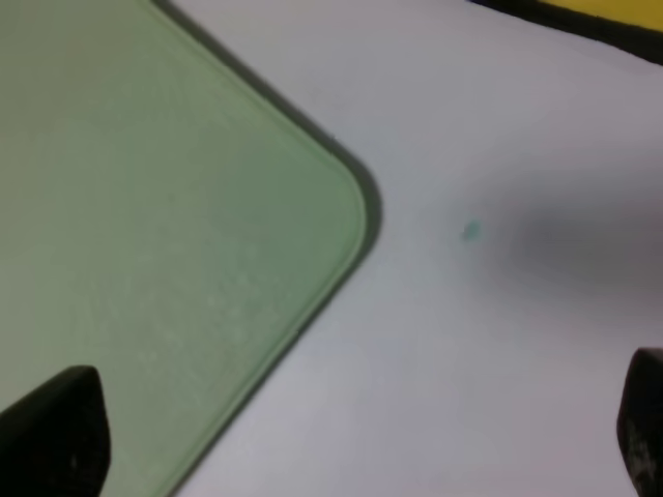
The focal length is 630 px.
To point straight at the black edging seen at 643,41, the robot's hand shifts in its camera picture up.
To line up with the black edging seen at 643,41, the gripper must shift right.
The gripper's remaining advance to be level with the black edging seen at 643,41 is 19 centimeters.
